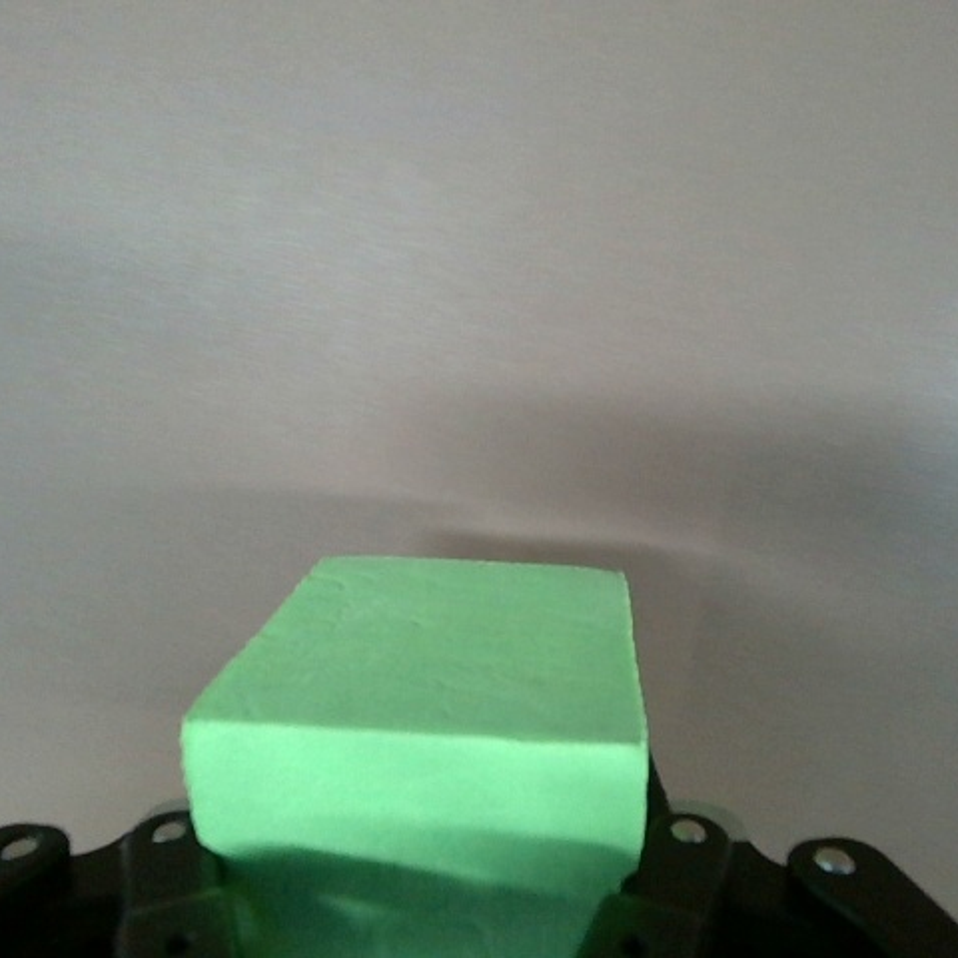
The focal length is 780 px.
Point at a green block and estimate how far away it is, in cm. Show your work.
Pixel: (428, 727)
Edges: (182, 740), (645, 740)
Span in the image = 645 - 182 = 463 px
Actual span: about 5.9 cm
Distance from the camera = focal length * actual span / span in the image = 780 * 5.9 / 463 = 9.9 cm
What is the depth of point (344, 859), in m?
0.101
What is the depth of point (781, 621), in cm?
21.1
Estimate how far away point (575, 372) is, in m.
0.204
